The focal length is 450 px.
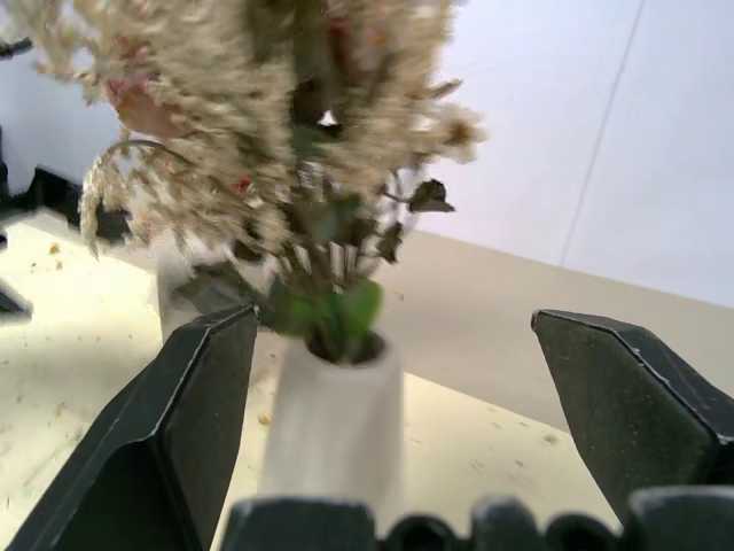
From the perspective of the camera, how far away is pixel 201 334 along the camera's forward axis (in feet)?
0.250

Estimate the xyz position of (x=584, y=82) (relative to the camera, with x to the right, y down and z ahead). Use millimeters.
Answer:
(295, -253, 594)

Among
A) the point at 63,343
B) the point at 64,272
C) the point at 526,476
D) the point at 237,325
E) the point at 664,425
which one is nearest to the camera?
the point at 664,425

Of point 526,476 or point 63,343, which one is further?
point 63,343

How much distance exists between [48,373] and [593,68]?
27.09 inches

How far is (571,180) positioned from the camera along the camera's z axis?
25.16 inches

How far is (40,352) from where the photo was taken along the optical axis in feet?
1.228

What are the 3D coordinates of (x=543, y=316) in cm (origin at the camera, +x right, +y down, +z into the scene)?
(4.0, 0.9, 10.1)

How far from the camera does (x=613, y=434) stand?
0.076 metres

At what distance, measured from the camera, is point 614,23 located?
0.558m

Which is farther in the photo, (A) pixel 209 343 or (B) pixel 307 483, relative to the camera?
(B) pixel 307 483

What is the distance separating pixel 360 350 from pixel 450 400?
227mm

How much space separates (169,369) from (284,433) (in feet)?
0.379

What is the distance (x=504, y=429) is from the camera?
352 mm

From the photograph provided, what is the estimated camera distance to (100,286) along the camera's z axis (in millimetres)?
495

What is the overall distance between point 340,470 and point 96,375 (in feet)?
0.899

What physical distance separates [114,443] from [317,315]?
11.2 centimetres

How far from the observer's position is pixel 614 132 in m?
0.598

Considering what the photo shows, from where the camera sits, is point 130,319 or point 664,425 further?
point 130,319

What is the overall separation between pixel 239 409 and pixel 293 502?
0.040 meters

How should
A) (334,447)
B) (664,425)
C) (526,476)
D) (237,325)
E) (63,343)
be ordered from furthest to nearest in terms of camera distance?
(63,343), (526,476), (334,447), (237,325), (664,425)

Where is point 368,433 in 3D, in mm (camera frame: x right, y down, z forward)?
(3, 61, 173)

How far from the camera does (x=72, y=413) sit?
317mm
